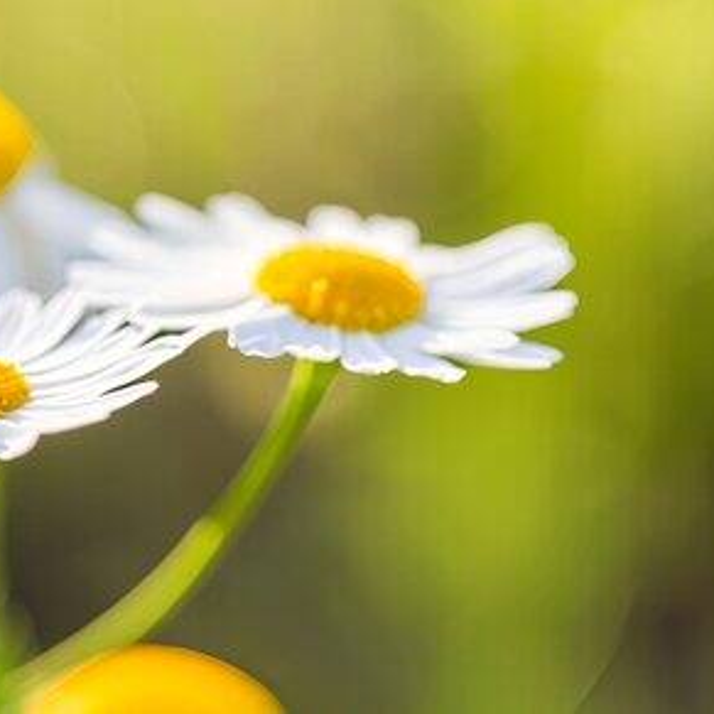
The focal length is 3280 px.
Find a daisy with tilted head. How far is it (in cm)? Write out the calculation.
Location: (312, 327)
Opposite edges: (23, 671), (533, 224)
Span in the image = √((533 − 23)² + (671 − 224)²) = 678 px
Physical span ≈ 3.2 cm
Depth = focal length × physical span / span in the image = 3280 × 3.2 / 678 = 15.5 cm
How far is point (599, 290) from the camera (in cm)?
24.0
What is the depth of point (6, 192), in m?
0.18
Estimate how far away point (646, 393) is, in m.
0.24
